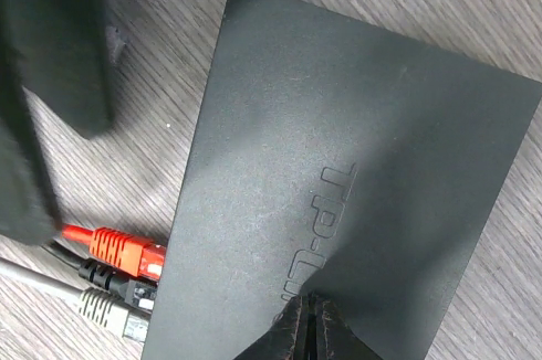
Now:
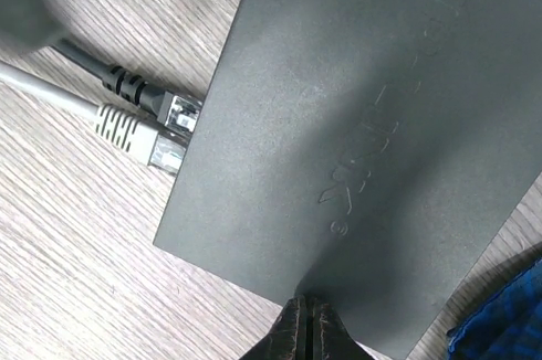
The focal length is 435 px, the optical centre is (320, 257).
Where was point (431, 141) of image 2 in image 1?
[402, 329]
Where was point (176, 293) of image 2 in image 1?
out of view
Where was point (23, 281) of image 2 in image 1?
out of view
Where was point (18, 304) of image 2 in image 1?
out of view
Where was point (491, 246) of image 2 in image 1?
out of view
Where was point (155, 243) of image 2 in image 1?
out of view
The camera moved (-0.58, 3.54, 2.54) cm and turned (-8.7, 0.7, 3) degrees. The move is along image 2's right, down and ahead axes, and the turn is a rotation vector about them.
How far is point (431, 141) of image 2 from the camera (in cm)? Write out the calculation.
In image 1: (402, 329)
Lens distortion: small
Corrected for the turn = (402, 329) rotated by (8.7, -0.7, -3) degrees = (397, 258)
Shift in y = 258 − 141 = 117 px
Pixels from centre = 258 − 257 = 1 px
Depth = (focal length × move down − pixels from centre × move ahead) / shift = (435 × 3.54 − 1 × 2.54) / 117 = (1539.9 − 2.54) / 117 = 1537.36 / 117 = 13.1 cm
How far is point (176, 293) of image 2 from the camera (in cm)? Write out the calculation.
In image 1: out of view, so can't triangulate
Estimated depth ≈ 18.6 cm
